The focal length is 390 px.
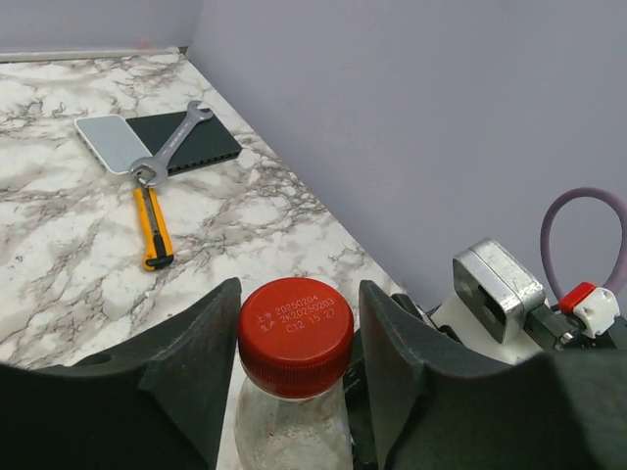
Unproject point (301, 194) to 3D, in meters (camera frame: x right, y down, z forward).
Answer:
(-0.029, -0.085, 0.721)

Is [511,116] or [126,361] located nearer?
[126,361]

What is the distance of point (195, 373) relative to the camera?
98 mm

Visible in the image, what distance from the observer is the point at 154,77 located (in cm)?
68.2

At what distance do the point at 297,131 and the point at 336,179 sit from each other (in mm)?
121

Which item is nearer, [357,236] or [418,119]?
[418,119]

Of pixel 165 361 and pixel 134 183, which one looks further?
pixel 134 183

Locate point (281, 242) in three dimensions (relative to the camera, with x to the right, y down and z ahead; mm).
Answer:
(-57, 4, 625)

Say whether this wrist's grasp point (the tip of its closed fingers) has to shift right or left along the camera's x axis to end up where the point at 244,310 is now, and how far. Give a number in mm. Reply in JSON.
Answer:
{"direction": "left", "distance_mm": 18}

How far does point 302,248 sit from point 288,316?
51.5 cm

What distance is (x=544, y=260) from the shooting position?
355 millimetres

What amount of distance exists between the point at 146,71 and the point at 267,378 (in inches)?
28.23

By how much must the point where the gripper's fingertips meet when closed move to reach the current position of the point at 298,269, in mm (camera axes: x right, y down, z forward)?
(-22, 29, 461)

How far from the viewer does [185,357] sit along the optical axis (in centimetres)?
9.0

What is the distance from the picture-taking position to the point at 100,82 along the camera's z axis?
23.87 inches

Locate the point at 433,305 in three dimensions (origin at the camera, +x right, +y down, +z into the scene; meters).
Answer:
(0.228, 0.127, 0.748)

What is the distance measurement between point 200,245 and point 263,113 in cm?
36.0

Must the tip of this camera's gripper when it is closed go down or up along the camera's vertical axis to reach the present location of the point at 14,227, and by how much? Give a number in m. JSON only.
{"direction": "up", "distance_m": 0.032}

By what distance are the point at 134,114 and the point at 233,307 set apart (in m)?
0.58

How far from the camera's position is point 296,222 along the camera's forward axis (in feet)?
2.20

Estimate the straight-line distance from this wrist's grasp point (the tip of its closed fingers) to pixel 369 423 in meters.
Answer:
0.14

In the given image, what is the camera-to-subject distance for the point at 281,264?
0.60 metres

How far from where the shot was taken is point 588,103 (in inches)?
19.64

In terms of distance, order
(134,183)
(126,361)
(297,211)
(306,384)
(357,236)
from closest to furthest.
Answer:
(126,361)
(306,384)
(134,183)
(297,211)
(357,236)

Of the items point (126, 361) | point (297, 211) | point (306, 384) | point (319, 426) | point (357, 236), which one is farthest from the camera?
point (357, 236)

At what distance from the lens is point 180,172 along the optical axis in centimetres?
59.0

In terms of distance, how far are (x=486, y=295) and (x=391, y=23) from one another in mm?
535
